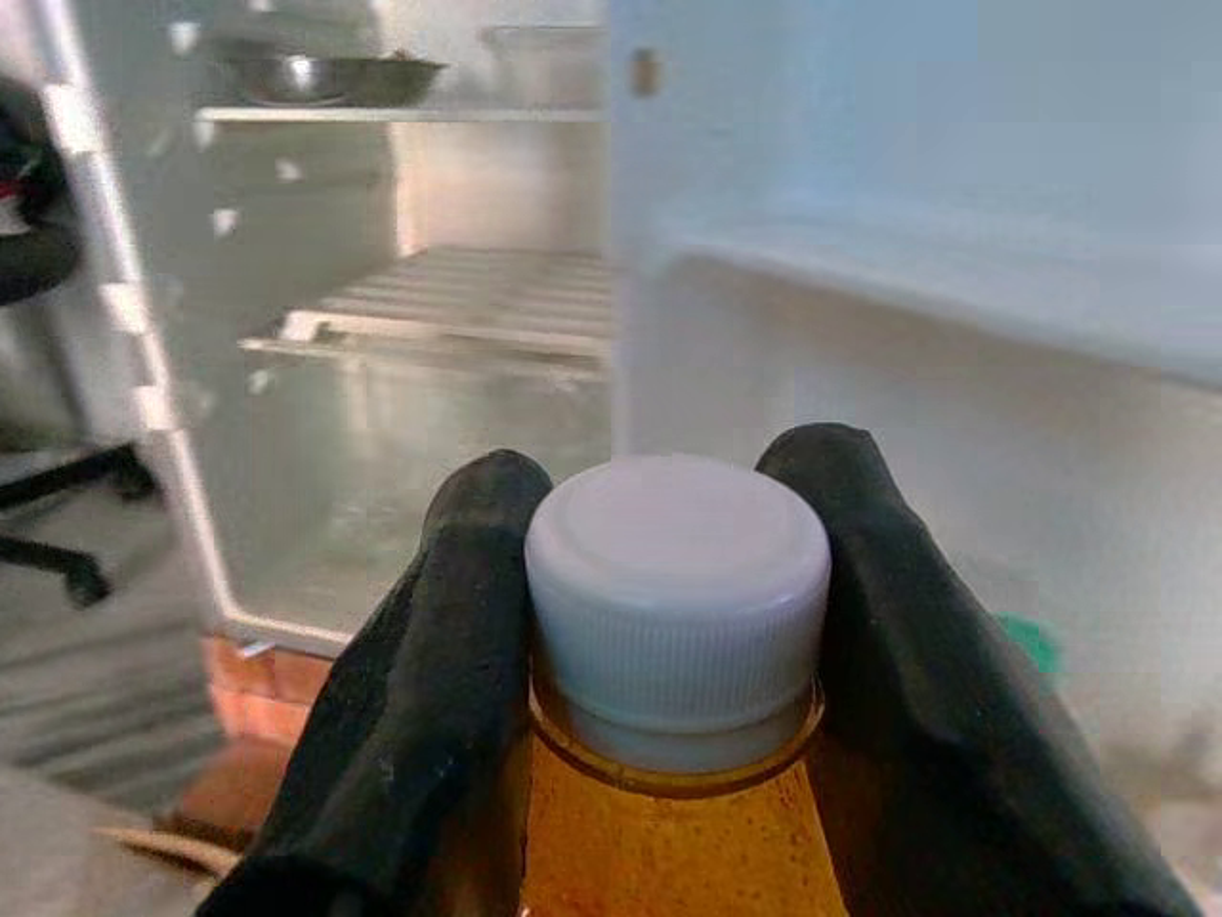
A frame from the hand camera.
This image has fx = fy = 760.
width across the white cap at (674, 585) (millimeters): 26
estimated depth of the white cap at (674, 585) (millimeters): 64
